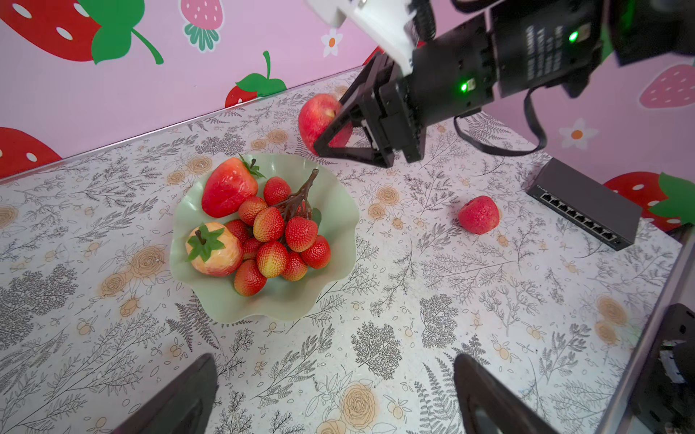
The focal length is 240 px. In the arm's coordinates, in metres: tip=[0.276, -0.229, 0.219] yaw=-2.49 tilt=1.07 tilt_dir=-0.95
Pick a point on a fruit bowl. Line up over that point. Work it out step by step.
Fruit bowl: at (225, 311)
Where the gripper would land: (323, 392)
Error right in the image ≈ -0.107 m
Error up in the image ≈ 0.066 m
Image right, in the arm's axes = (cos(yaw), sin(yaw)) = (cos(-2.49), sin(-2.49)) = (-0.795, -0.606)
Image up, in the arm's axes = (-sin(yaw), cos(yaw)) = (0.606, -0.795)
Move = error right × image right + error up × image up = -0.107 × (-0.795, -0.606) + 0.066 × (0.606, -0.795) = (0.125, 0.012) m
Goal = tip + move = (0.276, -0.229) + (0.125, 0.012) = (0.401, -0.217) m
Distance to move = √(0.125² + 0.012²) = 0.126 m
Already lined up (within 0.02 m)? 0.126 ≥ 0.02, so no
